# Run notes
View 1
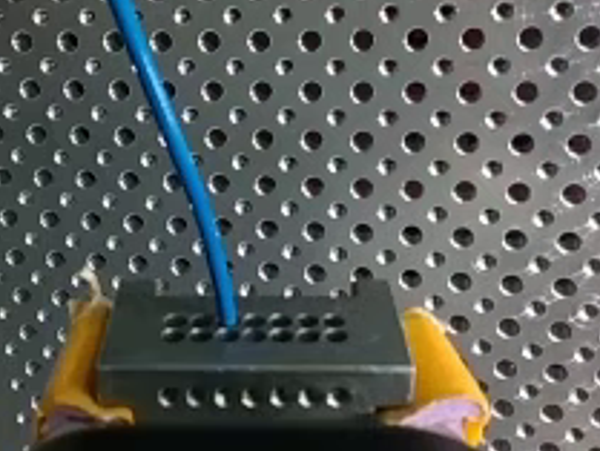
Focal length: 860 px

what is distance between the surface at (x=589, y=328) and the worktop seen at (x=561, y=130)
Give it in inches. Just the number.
3.4
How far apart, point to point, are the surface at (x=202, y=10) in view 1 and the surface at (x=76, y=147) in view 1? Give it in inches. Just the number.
3.3
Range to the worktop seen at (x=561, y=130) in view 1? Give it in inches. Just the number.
13.1
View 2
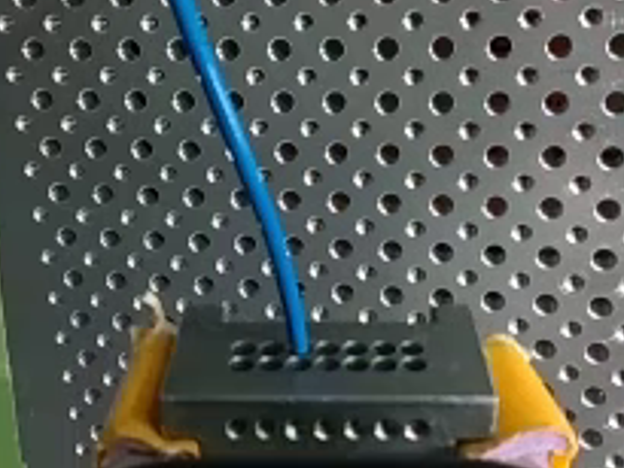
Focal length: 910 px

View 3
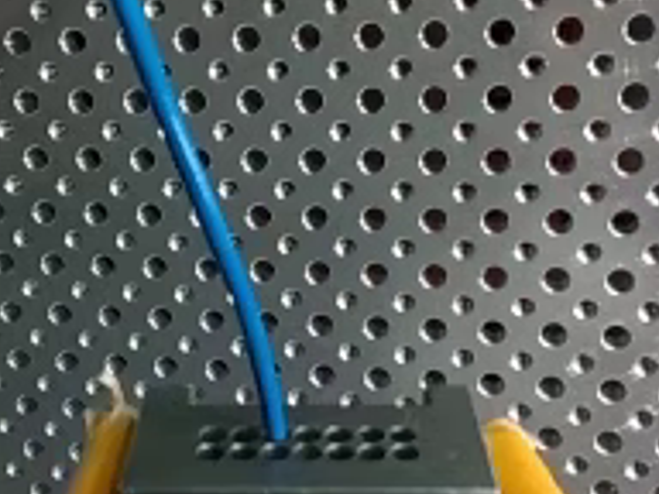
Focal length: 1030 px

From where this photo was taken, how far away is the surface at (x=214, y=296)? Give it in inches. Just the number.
14.6
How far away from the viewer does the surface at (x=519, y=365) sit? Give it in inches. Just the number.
14.2
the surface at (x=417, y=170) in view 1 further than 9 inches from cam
Yep
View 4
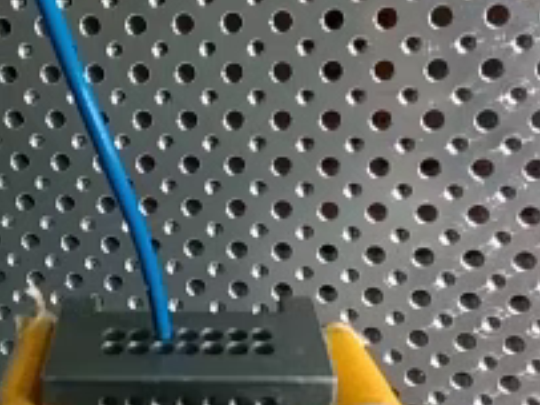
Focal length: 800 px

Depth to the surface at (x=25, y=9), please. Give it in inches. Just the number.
13.1
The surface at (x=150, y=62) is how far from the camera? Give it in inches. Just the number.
13.2
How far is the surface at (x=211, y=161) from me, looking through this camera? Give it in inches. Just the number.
13.7
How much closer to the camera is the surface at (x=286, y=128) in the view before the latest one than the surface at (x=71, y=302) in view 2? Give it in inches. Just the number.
2.4
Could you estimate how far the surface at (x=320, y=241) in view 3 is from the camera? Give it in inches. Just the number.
14.0
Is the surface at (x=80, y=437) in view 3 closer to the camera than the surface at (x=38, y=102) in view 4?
Nope
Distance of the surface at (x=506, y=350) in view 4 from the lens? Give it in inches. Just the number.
14.5
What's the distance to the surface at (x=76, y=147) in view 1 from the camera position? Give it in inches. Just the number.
14.4
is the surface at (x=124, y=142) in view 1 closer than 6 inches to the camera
Nope
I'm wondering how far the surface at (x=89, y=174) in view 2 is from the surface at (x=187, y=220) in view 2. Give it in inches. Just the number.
1.8
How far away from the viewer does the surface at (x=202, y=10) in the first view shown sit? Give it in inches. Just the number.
13.1
